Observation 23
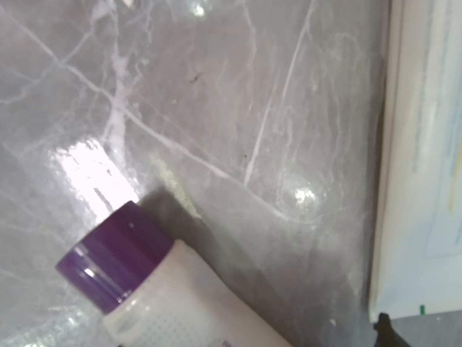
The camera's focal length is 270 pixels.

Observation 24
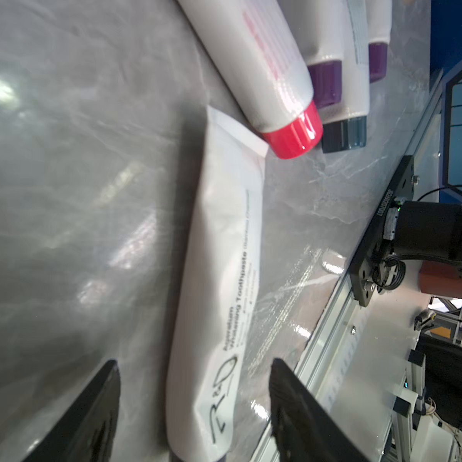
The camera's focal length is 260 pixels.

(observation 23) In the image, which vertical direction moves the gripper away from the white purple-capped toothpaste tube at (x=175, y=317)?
Down.
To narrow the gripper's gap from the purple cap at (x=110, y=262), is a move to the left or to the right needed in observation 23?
Left.
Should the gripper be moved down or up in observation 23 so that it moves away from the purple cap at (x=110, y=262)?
Down.
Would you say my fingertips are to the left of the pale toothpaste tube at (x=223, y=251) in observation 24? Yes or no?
Yes.
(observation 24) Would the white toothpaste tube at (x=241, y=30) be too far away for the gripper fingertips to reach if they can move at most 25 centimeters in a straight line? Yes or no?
No.
